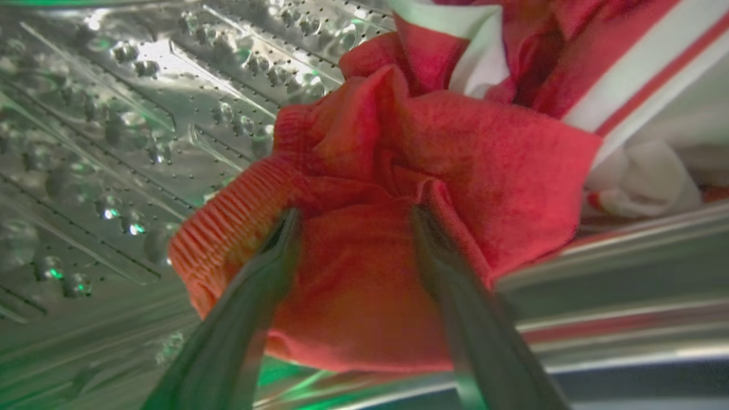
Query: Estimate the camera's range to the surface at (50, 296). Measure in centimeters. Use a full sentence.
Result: The surface at (50, 296) has a depth from the camera of 14.2 centimetres.
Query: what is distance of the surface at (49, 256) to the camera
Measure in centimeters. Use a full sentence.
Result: Along the camera's viewing axis, the surface at (49, 256) is 14.8 centimetres out.
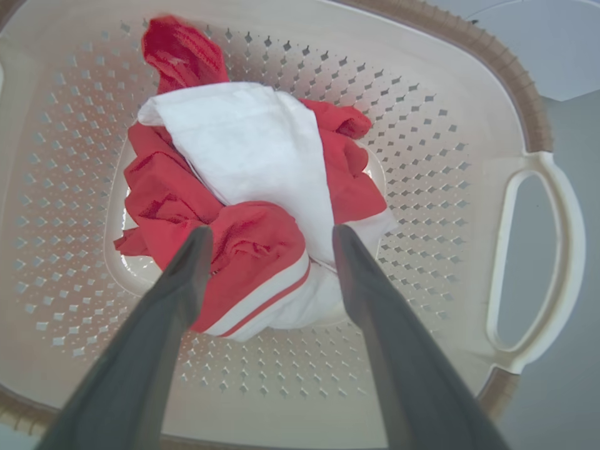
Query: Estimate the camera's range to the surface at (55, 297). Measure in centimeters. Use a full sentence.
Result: The surface at (55, 297) has a depth from the camera of 18.1 centimetres.
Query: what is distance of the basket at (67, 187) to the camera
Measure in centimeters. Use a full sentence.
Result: Along the camera's viewing axis, the basket at (67, 187) is 19.7 centimetres out.
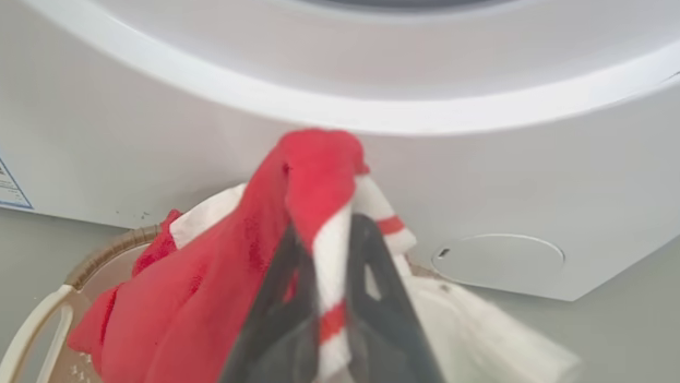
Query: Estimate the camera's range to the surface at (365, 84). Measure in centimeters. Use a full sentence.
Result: The surface at (365, 84) has a depth from the camera of 34.2 centimetres.
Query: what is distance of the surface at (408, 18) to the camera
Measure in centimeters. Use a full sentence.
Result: Along the camera's viewing axis, the surface at (408, 18) is 30.1 centimetres out.
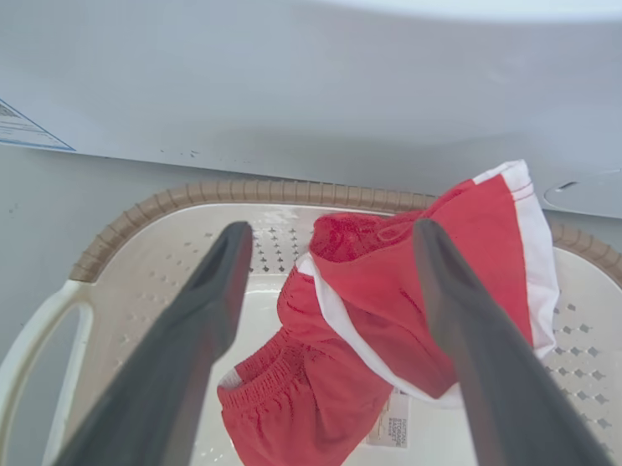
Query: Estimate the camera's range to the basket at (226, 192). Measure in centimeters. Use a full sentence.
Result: The basket at (226, 192) has a depth from the camera of 23.3 centimetres.
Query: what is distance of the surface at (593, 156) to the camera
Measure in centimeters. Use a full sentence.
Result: Along the camera's viewing axis, the surface at (593, 156) is 22.3 centimetres out.
